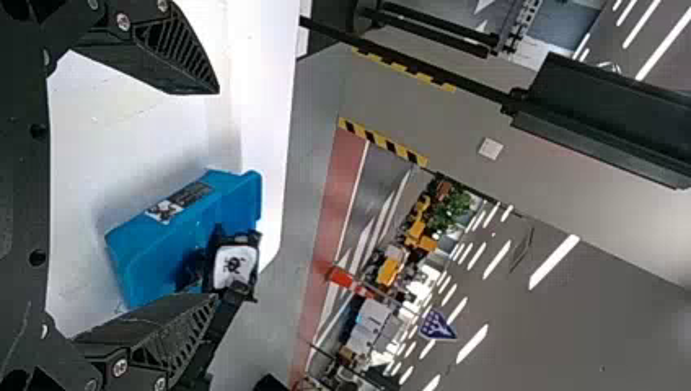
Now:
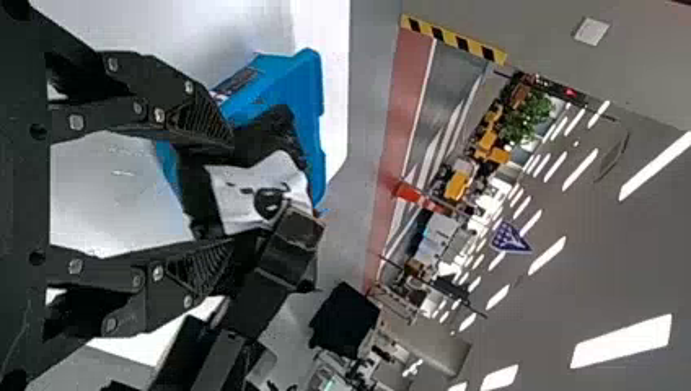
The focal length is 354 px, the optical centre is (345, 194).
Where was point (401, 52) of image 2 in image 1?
[338, 148]
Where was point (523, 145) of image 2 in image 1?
[449, 234]
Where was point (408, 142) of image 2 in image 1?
[342, 228]
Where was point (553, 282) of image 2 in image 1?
[479, 371]
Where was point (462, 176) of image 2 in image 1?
[393, 262]
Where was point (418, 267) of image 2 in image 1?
[349, 357]
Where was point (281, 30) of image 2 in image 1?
[230, 149]
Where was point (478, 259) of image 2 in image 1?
[410, 347]
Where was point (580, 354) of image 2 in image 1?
out of view
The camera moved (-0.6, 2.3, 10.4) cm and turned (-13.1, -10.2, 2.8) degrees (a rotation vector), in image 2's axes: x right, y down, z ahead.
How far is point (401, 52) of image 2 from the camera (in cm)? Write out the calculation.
In image 1: (338, 148)
Lens distortion: small
Without the rotation = (338, 148) rotated by (13.1, 10.2, -2.8) degrees = (399, 59)
Parallax in y = 59 - 52 = 7 px, too small to triangulate
Depth ≈ 286.4 cm
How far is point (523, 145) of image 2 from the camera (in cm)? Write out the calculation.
In image 1: (449, 234)
Lens distortion: small
Without the rotation = (449, 234) rotated by (13.1, 10.2, -2.8) degrees = (523, 145)
Parallax in x = 523 - 523 = 0 px, too small to triangulate
Depth ≈ 945.8 cm
